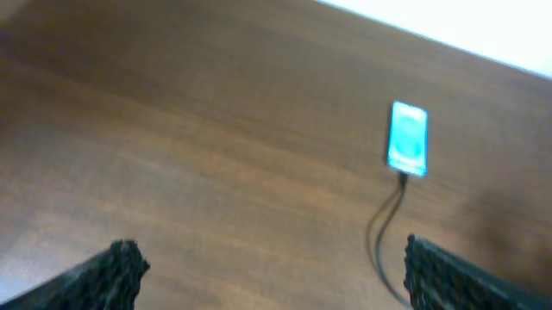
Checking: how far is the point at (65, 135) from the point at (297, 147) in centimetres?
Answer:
35.4 centimetres
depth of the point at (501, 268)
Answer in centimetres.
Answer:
43.6 centimetres
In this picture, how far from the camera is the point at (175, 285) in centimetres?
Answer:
35.3 centimetres
